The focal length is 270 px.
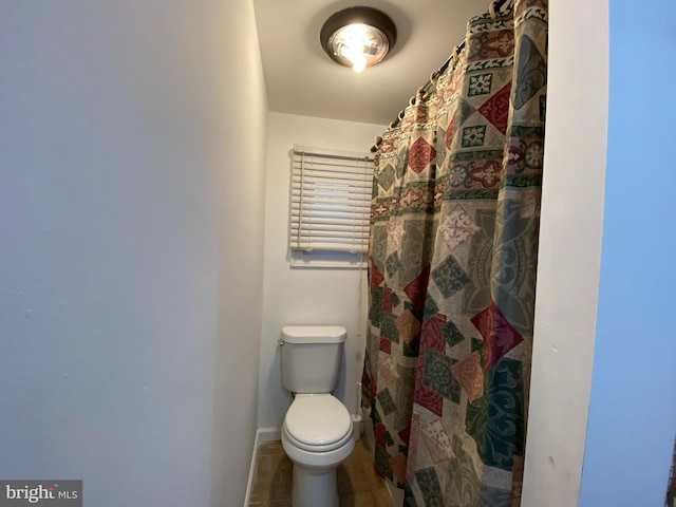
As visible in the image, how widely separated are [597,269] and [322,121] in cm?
178

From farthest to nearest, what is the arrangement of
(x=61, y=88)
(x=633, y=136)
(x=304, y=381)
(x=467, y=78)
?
(x=304, y=381) → (x=467, y=78) → (x=633, y=136) → (x=61, y=88)

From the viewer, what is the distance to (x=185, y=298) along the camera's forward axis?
0.53 meters

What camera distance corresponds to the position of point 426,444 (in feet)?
3.12

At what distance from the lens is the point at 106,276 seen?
1.05ft

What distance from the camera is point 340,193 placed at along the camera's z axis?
6.10ft

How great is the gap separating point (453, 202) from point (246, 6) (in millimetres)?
975

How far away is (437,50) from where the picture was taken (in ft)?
4.15

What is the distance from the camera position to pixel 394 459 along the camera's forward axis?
1191mm

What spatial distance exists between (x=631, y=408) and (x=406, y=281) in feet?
2.53

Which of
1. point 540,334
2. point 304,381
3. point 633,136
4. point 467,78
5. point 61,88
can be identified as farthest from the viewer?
point 304,381

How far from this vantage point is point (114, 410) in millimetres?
342

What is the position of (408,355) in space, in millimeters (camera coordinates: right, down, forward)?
(298, 432, 1161)

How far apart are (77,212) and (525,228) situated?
2.79 ft

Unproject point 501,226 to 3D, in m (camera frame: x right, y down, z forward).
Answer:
(0.43, -0.07, 0.72)

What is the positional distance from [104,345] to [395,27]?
144cm

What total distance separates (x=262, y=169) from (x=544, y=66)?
1.28m

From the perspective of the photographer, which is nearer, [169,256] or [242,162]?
[169,256]

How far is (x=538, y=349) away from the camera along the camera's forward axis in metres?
0.55

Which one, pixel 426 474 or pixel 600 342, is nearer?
pixel 600 342

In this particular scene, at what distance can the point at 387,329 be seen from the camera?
132cm

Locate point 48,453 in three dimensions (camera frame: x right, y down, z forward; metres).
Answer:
(-0.27, 0.19, 0.25)

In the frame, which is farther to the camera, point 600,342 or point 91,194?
point 600,342
